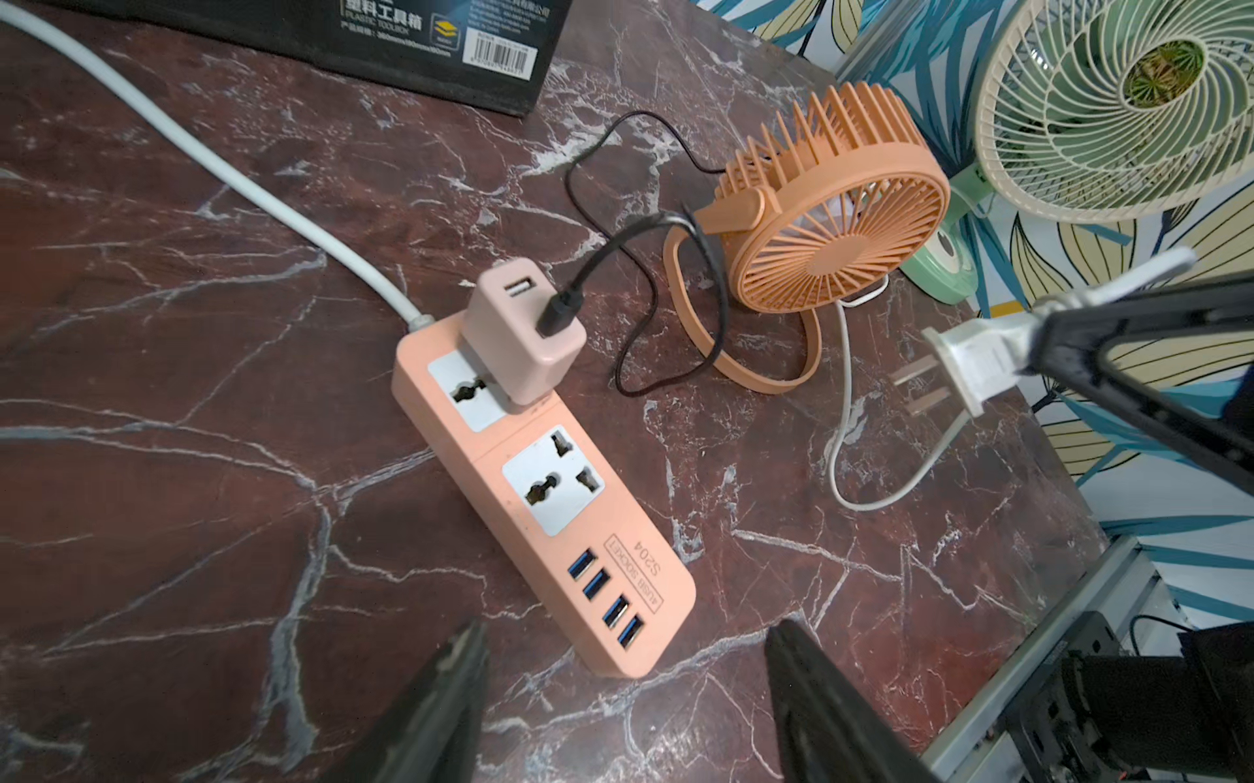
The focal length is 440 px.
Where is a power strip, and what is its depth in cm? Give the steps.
Position in the image: (577, 534)
Opposite edges: (428, 327), (661, 652)
Size in pixels = sqrt((661 - 428)**2 + (652 - 327)**2) = 400 px
Real size ~ 15.7 cm
Distance from the camera = focal length * real size / size in pixels = 440 * 15.7 / 400 = 17.3 cm
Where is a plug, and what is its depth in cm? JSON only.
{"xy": [529, 360], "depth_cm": 15.5}
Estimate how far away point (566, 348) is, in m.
0.159
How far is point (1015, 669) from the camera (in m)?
0.320
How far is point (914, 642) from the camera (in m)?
0.287
